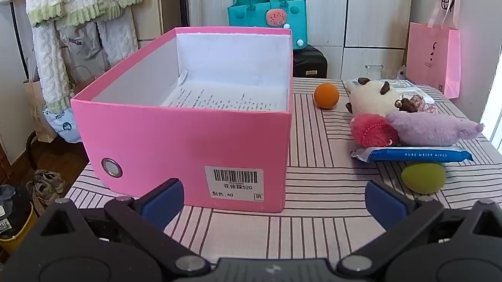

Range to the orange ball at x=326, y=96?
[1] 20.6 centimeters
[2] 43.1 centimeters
[2] 43.1 centimeters

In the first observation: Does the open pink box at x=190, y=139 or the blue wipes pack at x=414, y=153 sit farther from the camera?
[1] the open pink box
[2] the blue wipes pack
[2] the blue wipes pack

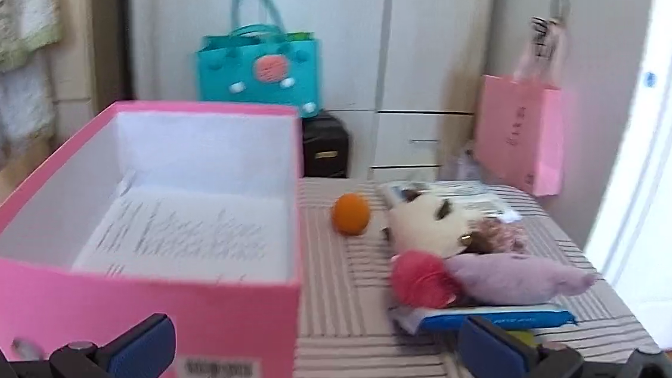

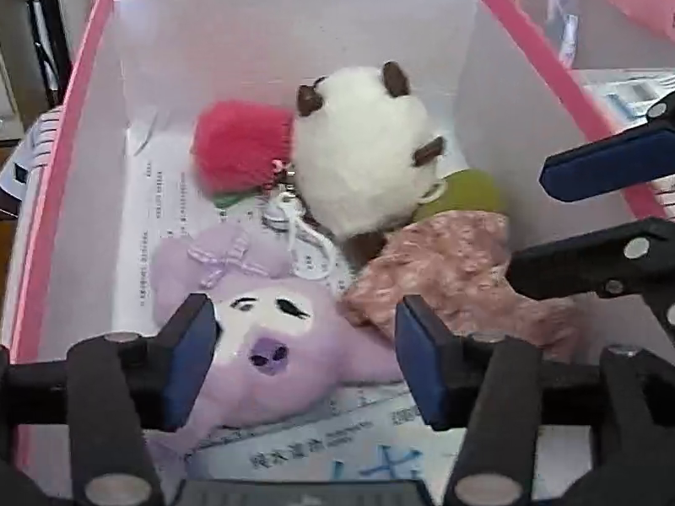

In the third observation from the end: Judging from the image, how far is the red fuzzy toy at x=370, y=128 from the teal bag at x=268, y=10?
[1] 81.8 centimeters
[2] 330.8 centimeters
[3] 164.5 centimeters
[1] 81.8 centimeters

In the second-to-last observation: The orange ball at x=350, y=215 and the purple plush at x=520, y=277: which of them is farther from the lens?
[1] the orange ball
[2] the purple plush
[1] the orange ball

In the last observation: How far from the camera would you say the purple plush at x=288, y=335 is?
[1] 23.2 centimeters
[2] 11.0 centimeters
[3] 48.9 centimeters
[1] 23.2 centimeters

